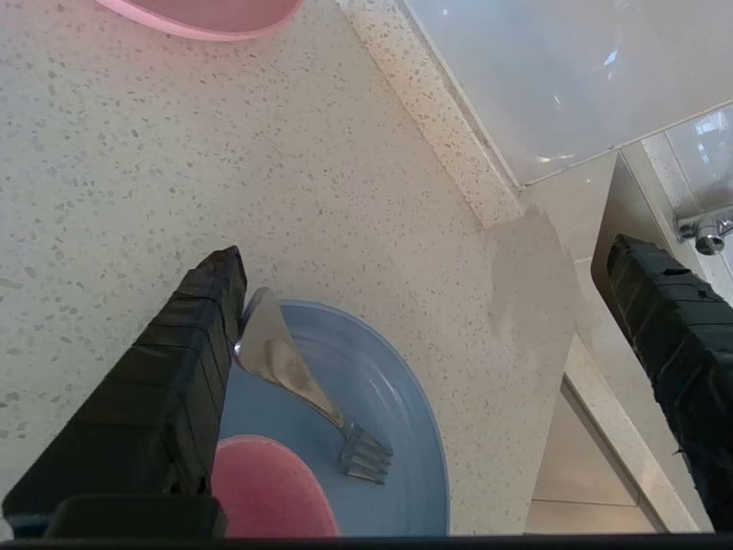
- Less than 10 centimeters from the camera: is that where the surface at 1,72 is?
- no
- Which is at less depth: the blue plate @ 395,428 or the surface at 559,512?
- Going with the blue plate @ 395,428.
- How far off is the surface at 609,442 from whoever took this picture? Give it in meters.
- Somewhere near 0.622 meters.
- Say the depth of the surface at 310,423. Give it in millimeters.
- Approximately 255 millimeters.
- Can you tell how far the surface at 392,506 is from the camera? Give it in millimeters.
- Maybe 274 millimeters.
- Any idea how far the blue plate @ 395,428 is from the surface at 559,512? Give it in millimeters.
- I get 682 millimeters.
